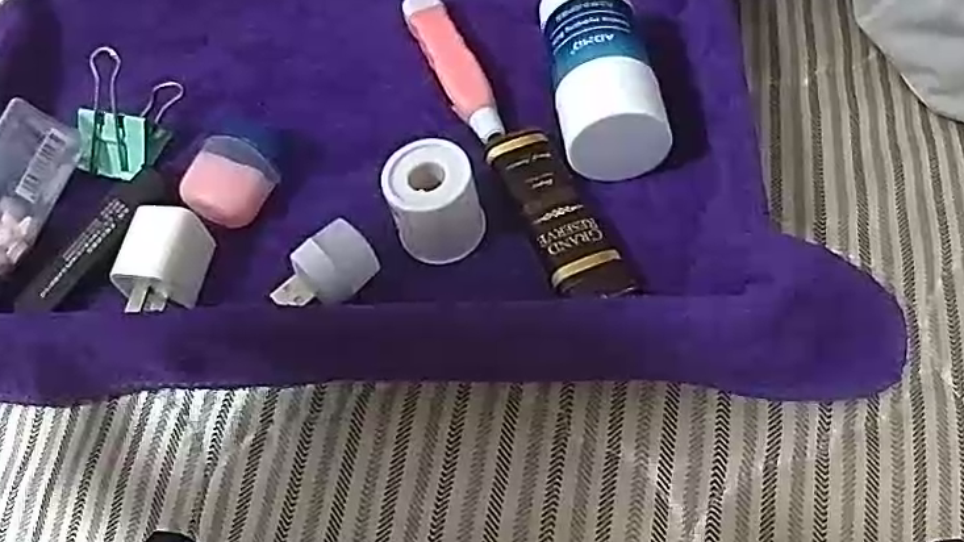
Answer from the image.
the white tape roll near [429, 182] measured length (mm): 41
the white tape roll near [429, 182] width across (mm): 28
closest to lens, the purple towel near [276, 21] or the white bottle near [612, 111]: white bottle
